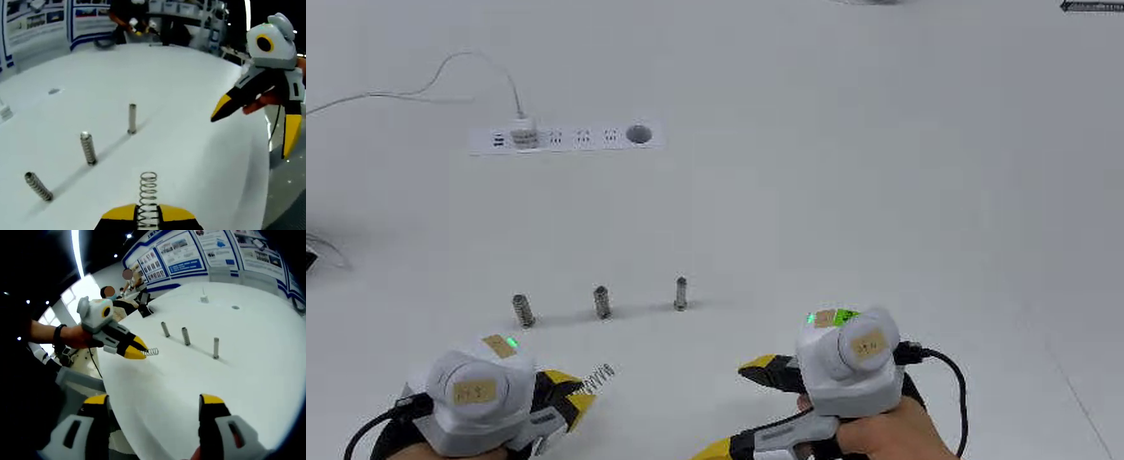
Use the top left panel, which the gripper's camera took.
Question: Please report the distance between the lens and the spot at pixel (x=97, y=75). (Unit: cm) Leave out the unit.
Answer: 49.4

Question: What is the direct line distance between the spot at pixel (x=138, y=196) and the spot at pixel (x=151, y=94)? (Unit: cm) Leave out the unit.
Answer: 28.7

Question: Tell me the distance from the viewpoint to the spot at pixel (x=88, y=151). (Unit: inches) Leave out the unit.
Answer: 7.2

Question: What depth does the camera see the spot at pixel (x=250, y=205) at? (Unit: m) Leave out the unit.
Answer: 0.159

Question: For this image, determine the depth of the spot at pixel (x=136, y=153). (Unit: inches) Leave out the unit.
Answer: 8.9

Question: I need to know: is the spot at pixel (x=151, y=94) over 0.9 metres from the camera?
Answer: No.

